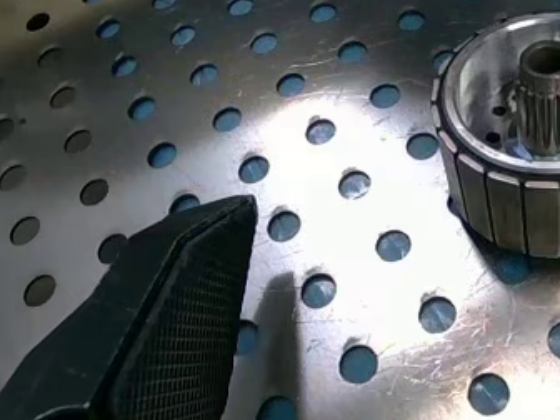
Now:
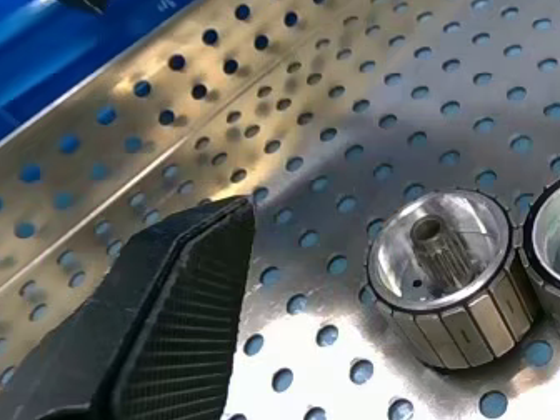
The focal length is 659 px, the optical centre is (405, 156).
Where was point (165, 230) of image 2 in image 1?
on the gripper
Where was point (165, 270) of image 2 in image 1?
on the gripper
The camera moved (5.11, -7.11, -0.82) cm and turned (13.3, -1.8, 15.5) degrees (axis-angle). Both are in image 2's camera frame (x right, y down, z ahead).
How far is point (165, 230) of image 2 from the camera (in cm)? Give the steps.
In image 1: it moves with the camera, so can't triangulate
Depth ≈ 8.2 cm
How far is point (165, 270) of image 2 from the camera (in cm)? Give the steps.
In image 1: it moves with the camera, so can't triangulate
Depth ≈ 7.3 cm
